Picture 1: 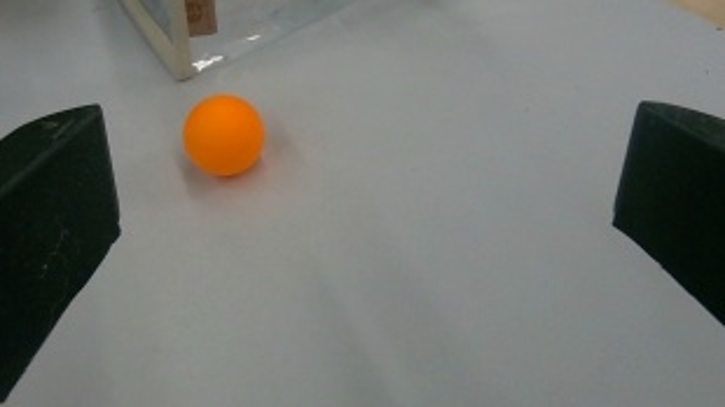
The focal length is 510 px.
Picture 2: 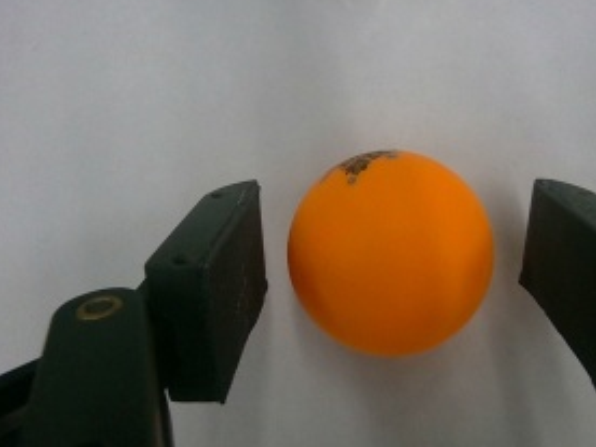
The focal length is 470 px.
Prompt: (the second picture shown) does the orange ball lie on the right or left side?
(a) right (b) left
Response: (a) right

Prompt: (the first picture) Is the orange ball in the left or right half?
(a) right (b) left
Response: (b) left

